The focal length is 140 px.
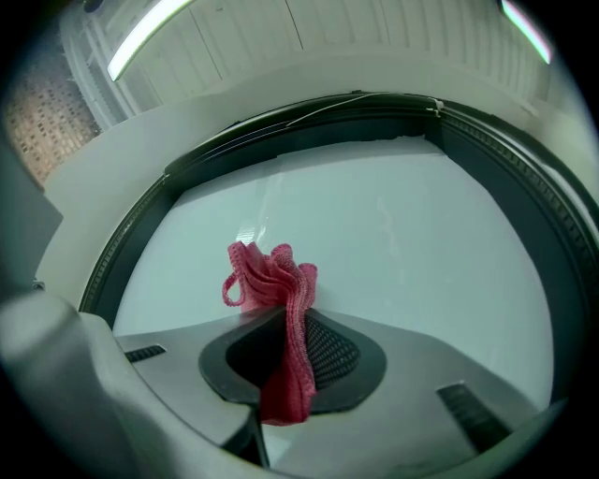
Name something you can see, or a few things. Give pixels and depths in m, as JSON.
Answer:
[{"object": "pink cloth", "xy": [296, 329], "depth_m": 0.096}]

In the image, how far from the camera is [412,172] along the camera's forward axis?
0.19m

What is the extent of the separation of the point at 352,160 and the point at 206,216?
0.32 meters

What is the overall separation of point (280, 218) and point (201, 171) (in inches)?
14.43

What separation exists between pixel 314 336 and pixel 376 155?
321 millimetres

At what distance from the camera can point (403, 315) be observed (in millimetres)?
93

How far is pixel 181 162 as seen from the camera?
336 millimetres

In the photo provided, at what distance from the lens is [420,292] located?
99 mm

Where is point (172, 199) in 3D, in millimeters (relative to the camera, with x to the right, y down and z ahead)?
(-439, -131, 383)

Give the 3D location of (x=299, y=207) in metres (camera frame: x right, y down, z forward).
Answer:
(0.000, -0.044, 0.203)

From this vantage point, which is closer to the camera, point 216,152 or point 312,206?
point 312,206

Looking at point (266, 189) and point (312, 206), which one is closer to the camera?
point (312, 206)

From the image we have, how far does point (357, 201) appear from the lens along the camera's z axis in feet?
0.60

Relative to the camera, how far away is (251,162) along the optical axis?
1.157 ft

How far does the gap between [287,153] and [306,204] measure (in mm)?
219

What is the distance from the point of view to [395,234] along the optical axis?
139mm

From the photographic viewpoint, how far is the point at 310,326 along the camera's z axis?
0.298ft
